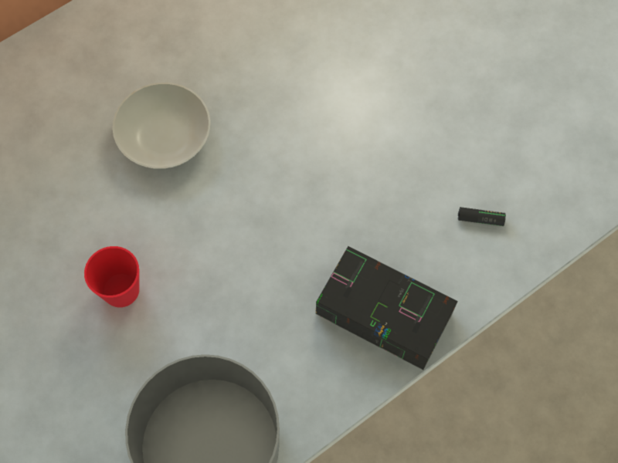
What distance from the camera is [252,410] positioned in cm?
141.9

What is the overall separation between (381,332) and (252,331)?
0.195 metres

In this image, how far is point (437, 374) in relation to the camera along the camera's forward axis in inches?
94.04

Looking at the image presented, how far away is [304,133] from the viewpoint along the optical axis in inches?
62.78

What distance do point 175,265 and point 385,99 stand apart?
1.423 ft

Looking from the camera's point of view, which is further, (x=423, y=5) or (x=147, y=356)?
(x=423, y=5)

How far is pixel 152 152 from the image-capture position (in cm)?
157.6

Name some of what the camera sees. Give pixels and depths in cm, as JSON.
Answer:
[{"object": "bowl", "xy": [161, 125], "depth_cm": 159.5}, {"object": "box", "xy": [385, 307], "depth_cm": 142.2}]

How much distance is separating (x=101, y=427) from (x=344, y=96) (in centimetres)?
64.3

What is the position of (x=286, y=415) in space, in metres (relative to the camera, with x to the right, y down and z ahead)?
(-0.031, 0.262, 1.420)

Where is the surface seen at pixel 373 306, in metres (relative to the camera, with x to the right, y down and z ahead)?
(0.092, 0.107, 1.422)

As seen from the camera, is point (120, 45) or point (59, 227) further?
point (120, 45)

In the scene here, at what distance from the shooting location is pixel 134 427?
1335mm

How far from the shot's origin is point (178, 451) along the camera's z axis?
1.395 metres

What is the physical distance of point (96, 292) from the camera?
140.5 cm

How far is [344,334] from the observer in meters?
1.467

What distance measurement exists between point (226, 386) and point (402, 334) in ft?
0.862

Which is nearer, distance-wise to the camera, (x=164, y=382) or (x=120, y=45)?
(x=164, y=382)
